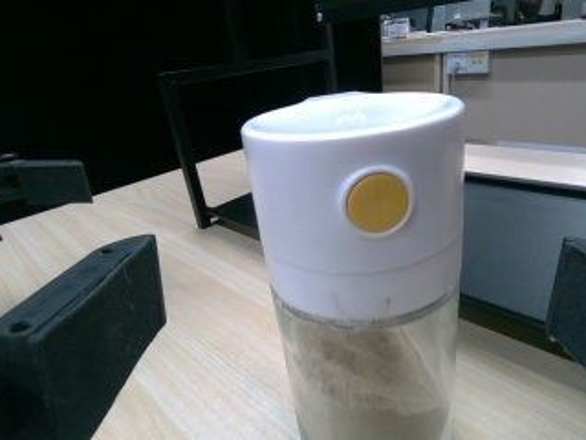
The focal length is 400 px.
The camera is separated from the point at (149,125) by 1.3 metres.
The point at (394,65) sits 1.7 metres from the camera.
As the crow flies, the point at (149,125) to the point at (178,233) is 1.0 metres.
The direct distance between the point at (541,109) and the point at (488,180) works out to 1.3 metres.
In the real scene, the point at (394,65) and the point at (542,103) are separated by 0.6 metres, point to point.
The estimated depth of the point at (508,77) from the camera is 1.4 metres.
The point at (541,109) appears at a camera distance of 1.4 metres.
By my estimate, the point at (542,103) is 1.4 metres from the camera.
